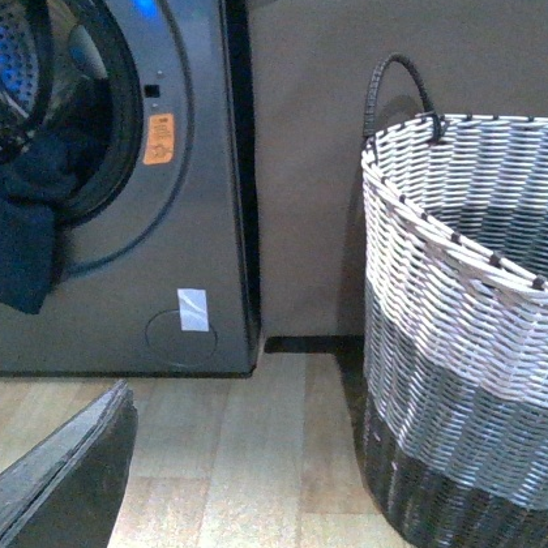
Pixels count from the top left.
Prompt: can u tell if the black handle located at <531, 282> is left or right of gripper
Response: right

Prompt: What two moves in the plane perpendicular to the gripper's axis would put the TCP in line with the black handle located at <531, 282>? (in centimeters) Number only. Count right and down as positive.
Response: [15.6, 11.6]

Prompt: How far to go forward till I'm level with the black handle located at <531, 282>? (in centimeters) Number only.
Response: 23.4

